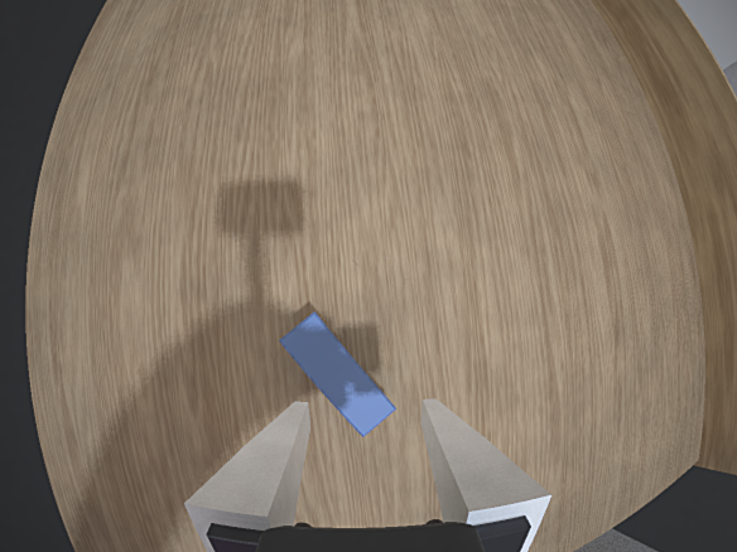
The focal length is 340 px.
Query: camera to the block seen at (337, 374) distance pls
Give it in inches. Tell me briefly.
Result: The range from the camera to the block seen at (337, 374) is 8.7 inches.
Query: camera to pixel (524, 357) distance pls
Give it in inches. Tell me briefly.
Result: The distance between the lens and pixel (524, 357) is 11.0 inches.
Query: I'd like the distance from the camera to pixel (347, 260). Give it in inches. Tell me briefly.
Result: In this image, the depth of pixel (347, 260) is roughly 10.4 inches.
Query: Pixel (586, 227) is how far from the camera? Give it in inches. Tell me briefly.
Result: The distance between the lens and pixel (586, 227) is 12.4 inches.
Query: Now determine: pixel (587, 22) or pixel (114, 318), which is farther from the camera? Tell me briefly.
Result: In this photo, of pixel (587, 22) and pixel (114, 318), the more distant one is pixel (587, 22).
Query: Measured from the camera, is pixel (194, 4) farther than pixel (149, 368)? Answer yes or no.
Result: Yes
